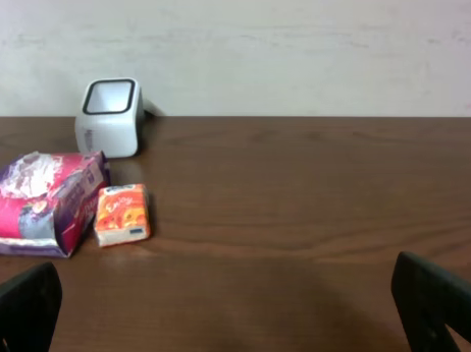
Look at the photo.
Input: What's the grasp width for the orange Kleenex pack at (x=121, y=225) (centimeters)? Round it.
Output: 5 centimeters.
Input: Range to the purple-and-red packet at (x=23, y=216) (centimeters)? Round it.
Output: 30 centimeters.
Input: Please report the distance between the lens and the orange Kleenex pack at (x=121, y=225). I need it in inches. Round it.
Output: 13 inches.
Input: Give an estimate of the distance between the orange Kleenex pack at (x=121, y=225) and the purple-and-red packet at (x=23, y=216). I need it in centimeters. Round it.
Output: 9 centimeters.
